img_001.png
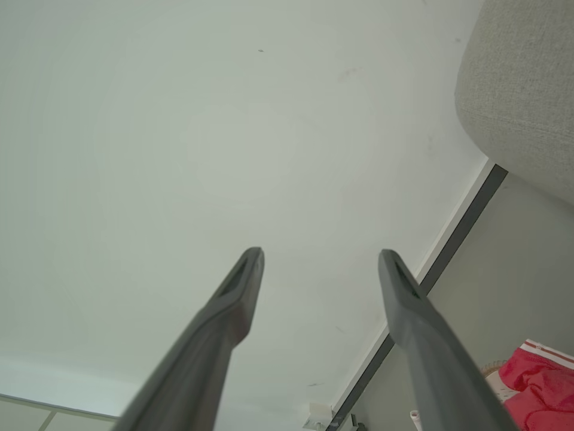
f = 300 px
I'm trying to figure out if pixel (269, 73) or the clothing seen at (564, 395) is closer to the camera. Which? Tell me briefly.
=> Pretty sure it's the clothing seen at (564, 395).
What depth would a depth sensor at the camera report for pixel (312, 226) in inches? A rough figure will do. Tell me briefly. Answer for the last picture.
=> Around 28 inches.
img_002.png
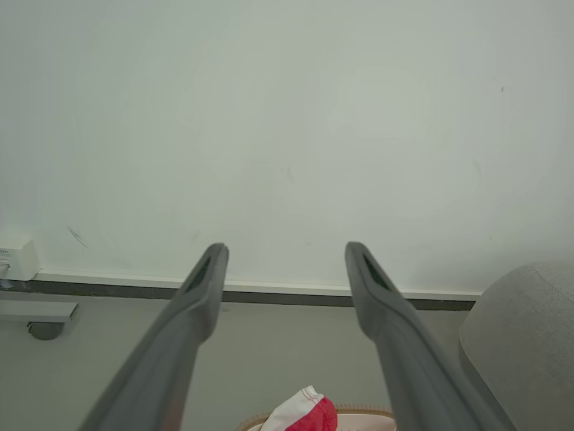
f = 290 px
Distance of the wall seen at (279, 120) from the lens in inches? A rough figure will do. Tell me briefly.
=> Depth: 23 inches.
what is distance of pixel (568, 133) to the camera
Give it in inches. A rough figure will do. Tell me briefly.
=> Depth: 26 inches.
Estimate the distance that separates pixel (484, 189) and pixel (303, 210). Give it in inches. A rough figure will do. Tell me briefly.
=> It's about 17 inches.
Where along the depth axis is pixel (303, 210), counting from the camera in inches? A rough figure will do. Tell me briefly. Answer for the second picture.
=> It's about 27 inches away.
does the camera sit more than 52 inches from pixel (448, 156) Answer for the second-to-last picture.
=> no
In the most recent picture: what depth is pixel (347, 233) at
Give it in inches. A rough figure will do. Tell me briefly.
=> The depth is 29 inches.
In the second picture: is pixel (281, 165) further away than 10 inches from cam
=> yes
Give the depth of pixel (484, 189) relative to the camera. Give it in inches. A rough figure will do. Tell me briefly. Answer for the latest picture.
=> I'd estimate 28 inches.
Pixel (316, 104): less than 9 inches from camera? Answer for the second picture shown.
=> no
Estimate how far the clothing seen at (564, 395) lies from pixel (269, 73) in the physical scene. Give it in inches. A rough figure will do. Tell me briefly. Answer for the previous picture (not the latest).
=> My estimate is 25 inches.
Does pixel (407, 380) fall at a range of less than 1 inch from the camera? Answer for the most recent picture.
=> no
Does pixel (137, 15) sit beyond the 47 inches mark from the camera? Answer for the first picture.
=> no
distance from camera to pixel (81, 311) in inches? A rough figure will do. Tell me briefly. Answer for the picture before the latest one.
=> Roughly 33 inches.
